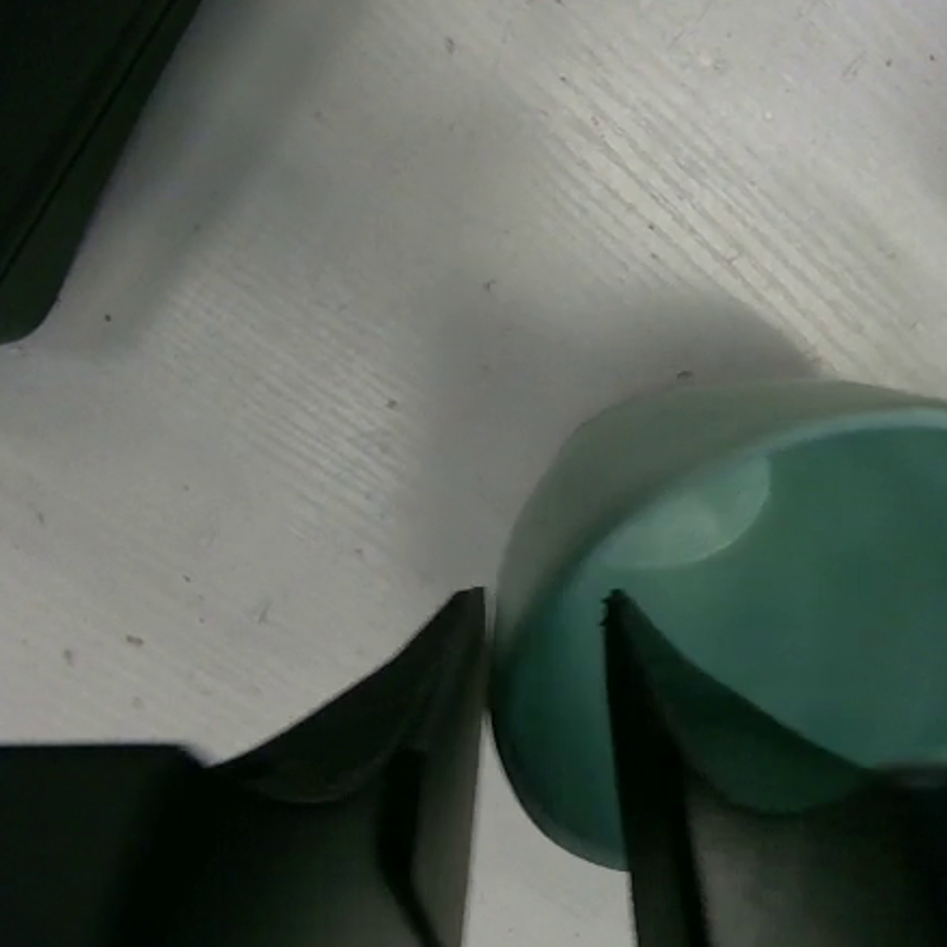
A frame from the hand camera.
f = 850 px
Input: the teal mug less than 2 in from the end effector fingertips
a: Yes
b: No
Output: b
